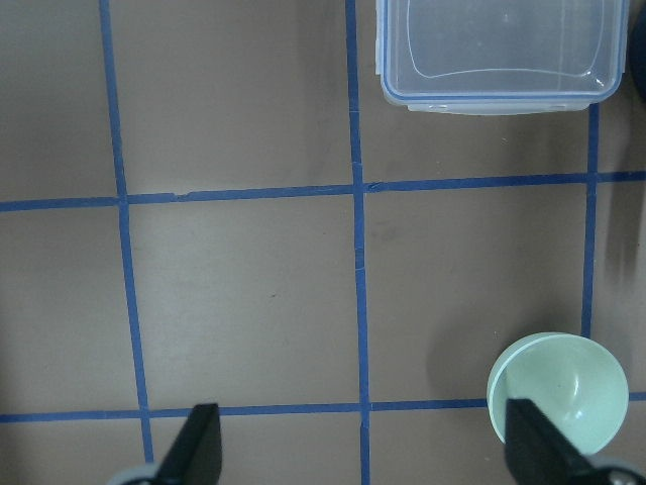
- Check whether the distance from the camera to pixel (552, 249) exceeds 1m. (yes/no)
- No
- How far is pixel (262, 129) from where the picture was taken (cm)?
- 47.3cm
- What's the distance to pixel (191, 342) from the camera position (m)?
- 0.508m
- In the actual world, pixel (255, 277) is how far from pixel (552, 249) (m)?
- 0.310m
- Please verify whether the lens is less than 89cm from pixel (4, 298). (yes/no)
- Yes
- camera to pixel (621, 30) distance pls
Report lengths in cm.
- 38.1cm
